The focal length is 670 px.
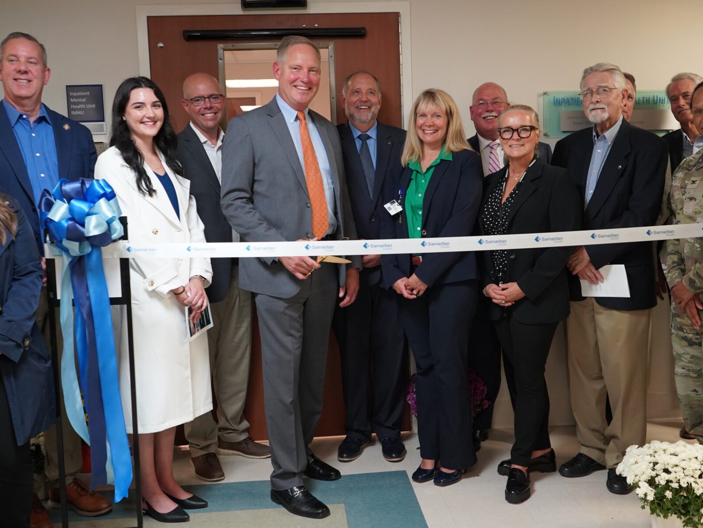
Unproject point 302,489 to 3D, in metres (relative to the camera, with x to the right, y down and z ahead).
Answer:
(-0.22, 1.04, 3.11)

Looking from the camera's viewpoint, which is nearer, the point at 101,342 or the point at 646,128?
the point at 101,342

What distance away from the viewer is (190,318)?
119 inches

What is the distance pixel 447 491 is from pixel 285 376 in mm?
982

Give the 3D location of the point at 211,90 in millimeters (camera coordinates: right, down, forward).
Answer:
(-751, -929, 3624)

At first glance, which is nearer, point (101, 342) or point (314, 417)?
point (101, 342)

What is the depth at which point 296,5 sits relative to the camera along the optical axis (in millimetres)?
3942

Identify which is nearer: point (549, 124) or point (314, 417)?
point (314, 417)

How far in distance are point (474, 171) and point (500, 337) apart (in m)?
0.82

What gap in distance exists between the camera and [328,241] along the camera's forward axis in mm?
2891

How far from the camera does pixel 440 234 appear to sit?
128 inches

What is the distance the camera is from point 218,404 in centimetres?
389

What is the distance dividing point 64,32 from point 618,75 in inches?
120

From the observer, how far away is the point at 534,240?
9.77 feet

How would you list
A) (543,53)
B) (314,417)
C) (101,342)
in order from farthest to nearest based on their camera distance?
1. (543,53)
2. (314,417)
3. (101,342)

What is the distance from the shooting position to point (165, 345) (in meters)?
2.94

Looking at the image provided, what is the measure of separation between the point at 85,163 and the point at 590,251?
2.40m

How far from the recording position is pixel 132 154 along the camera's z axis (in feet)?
9.60

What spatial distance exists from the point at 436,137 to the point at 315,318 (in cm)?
106

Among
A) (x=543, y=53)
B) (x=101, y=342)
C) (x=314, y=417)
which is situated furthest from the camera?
(x=543, y=53)

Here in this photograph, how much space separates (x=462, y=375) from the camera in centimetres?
324

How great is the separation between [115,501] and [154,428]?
1.08 feet

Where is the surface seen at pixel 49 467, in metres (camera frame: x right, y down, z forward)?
(-1.41, 0.95, 3.18)
